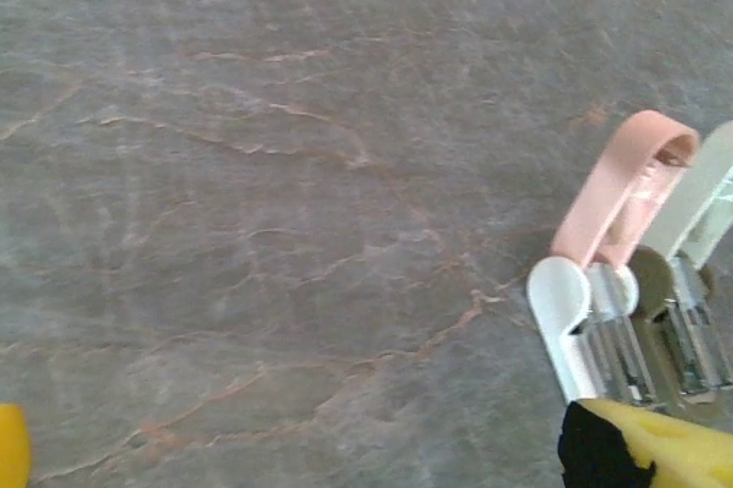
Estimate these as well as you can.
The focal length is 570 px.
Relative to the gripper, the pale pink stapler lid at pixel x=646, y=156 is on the right.
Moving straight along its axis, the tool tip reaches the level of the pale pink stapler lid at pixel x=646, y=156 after one hundred one millimetres.
